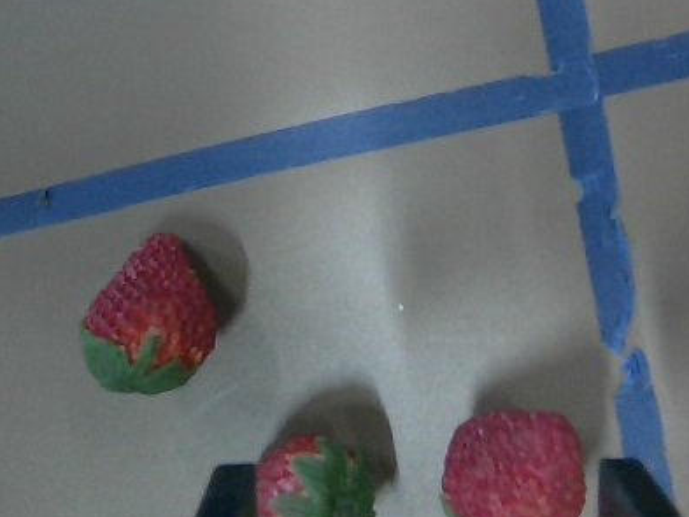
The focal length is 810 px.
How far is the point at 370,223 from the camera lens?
0.647 feet

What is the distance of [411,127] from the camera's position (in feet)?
0.622

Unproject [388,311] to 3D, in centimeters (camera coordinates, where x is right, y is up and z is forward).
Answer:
(1.1, -1.3, 20.1)

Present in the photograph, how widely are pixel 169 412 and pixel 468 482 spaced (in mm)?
87

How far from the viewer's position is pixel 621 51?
0.175 meters

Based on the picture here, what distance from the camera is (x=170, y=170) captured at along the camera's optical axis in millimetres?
207

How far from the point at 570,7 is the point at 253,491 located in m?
0.121

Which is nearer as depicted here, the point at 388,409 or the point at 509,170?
the point at 509,170

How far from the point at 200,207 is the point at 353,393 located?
61mm

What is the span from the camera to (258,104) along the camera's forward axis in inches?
7.78

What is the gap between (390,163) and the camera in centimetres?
19.3

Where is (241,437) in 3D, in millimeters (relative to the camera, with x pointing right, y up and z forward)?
(-27, -47, 219)

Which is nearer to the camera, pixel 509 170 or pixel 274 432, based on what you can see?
pixel 509 170

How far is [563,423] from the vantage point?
0.177 metres

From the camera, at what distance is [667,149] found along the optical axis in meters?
0.178

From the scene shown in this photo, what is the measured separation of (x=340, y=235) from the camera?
200 millimetres

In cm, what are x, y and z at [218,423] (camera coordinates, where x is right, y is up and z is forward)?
(-3.3, -4.3, 22.0)

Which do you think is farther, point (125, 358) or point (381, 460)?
point (381, 460)

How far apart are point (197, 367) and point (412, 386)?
0.174ft

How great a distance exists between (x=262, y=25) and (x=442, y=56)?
4.4cm

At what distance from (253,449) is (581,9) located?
0.137 metres
